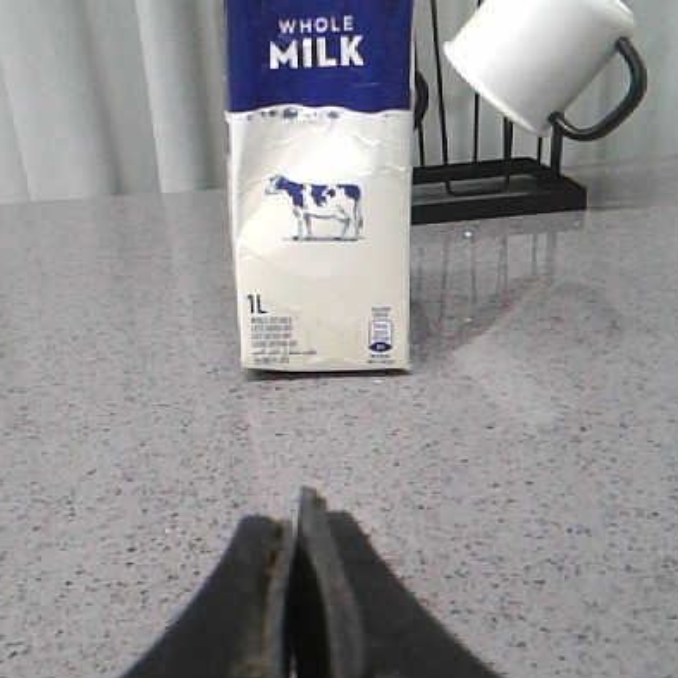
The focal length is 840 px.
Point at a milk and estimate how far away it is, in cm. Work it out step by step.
Pixel: (317, 67)
Edge pixels: (228, 186), (407, 183)
Size in the image = √((407 − 228)² + (186 − 183)²) = 179 px
Actual size ≈ 7.0 cm
Distance = focal length × actual size ÷ size in the image = 840 × 7.0 ÷ 179 = 32.8 cm
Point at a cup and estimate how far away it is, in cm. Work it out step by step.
Pixel: (527, 55)
Edge pixels: (456, 70), (644, 70)
Size in the image = 644 − 456 = 188 px
Actual size ≈ 11.4 cm
Distance = focal length × actual size ÷ size in the image = 840 × 11.4 ÷ 188 = 50.9 cm
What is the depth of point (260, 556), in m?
0.10
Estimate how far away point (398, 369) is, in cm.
37.0
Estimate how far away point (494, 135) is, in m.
0.72
